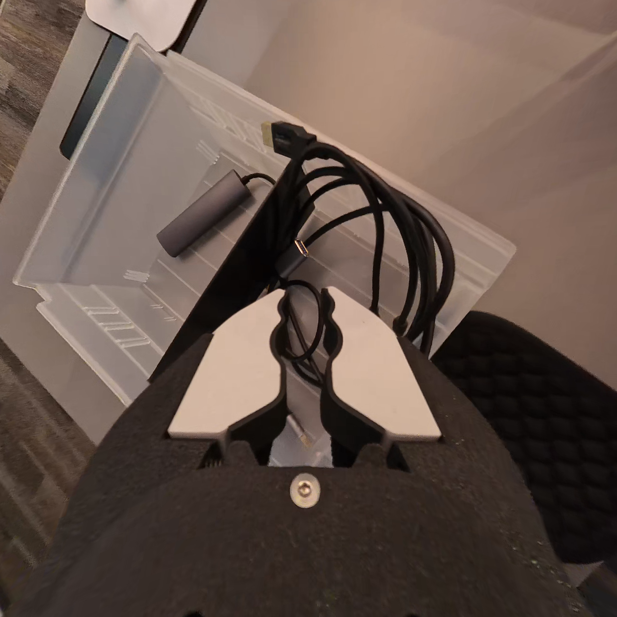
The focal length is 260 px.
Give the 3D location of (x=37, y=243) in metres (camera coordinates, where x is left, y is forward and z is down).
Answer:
(0.216, 0.206, -0.052)

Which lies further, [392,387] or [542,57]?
[542,57]

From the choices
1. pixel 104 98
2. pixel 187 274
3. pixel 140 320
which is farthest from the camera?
pixel 187 274

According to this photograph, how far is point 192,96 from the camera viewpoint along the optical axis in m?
0.204

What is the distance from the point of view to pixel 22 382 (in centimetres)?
146.9

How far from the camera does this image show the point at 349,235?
9.44 inches

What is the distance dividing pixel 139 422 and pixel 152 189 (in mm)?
259

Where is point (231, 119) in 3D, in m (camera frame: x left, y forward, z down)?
(0.058, 0.193, -0.141)

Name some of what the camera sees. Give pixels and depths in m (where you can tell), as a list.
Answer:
- grey hub (203, 213): 0.261 m
- black divider (240, 254): 0.190 m
- clear bin (110, 110)

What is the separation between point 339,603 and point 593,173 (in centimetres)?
29.6

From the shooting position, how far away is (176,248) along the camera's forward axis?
0.274 m

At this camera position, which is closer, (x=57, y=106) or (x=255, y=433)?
(x=255, y=433)

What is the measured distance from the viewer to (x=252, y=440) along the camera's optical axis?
0.069 m

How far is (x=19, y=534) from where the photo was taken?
147.3cm

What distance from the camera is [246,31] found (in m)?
0.272

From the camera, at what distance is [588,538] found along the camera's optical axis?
17.5cm

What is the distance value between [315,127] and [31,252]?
267 millimetres

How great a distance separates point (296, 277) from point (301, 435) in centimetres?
14.8
